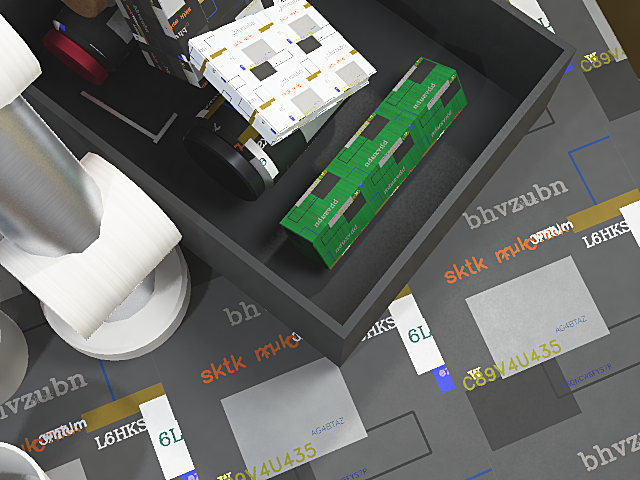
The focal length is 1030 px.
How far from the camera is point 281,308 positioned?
2.681 ft

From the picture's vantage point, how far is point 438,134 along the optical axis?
2.944 feet

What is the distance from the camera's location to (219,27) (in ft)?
2.602

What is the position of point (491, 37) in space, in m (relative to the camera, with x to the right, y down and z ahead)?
(0.146, -0.172, 0.874)

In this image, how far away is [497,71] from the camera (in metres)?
0.914

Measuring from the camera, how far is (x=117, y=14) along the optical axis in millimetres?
879

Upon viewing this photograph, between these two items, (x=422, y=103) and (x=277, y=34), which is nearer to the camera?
(x=277, y=34)

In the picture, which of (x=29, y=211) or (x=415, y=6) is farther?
(x=415, y=6)

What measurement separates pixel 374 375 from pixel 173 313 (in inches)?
6.88

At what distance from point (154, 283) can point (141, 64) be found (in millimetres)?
219

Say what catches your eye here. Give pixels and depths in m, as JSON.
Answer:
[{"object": "hex key", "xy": [130, 122], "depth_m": 0.914}, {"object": "box", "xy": [374, 162], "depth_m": 0.852}]

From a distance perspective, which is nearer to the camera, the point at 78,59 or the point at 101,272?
the point at 101,272

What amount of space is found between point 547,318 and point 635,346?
77 millimetres

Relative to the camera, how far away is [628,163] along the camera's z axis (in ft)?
3.006

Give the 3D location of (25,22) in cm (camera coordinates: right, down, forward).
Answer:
(-25.4, -18.8, 88.6)

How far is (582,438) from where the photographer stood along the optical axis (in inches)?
33.26

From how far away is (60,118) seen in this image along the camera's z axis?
2.611 feet

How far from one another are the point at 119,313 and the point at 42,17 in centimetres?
28.3
